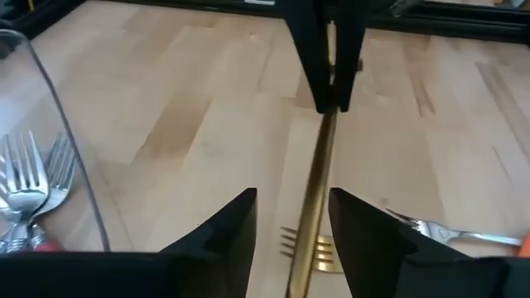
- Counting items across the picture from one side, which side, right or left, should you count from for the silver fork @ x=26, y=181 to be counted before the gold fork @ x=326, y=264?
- left
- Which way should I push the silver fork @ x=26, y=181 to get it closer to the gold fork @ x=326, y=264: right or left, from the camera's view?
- right
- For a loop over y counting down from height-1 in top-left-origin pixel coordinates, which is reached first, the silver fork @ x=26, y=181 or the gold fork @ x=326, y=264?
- the gold fork
